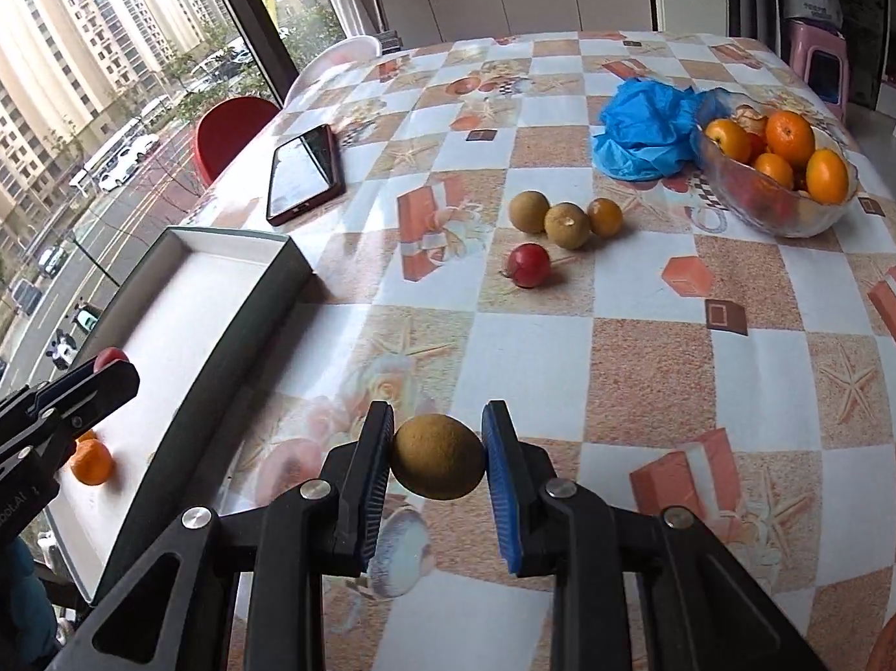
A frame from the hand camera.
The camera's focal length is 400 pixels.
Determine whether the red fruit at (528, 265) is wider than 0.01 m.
Yes.

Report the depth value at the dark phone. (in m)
The camera is 0.357 m from the dark phone.

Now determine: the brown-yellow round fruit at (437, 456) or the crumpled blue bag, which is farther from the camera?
the crumpled blue bag

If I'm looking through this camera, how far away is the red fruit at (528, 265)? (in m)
It's roughly 0.203 m from the lens.

